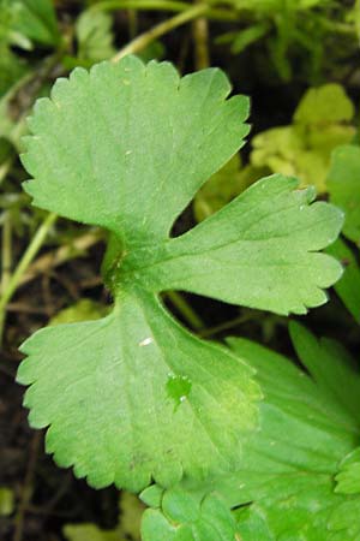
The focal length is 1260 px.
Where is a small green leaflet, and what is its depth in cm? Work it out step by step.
Position in the image: (231, 259)
Opposite edges: (144, 486), (166, 64)
Size in the image = sqrt((166 - 144)^2 + (486 - 64)^2) = 423 px
Actual size ≈ 6.3 cm
Depth = focal length * actual size / size in the image = 1260 * 6.3 / 423 = 18.8 cm
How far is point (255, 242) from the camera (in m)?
0.19
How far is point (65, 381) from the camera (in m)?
0.19
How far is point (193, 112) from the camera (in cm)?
19.2
